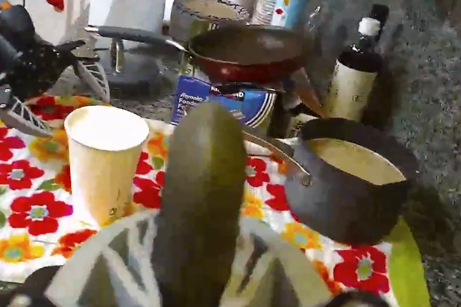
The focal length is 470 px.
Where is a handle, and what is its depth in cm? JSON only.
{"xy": [115, 29], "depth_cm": 80.5}
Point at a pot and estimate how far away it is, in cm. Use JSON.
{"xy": [352, 209], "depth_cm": 51.4}
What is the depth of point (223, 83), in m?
0.70
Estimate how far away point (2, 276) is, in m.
0.42
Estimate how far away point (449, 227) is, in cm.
58.4
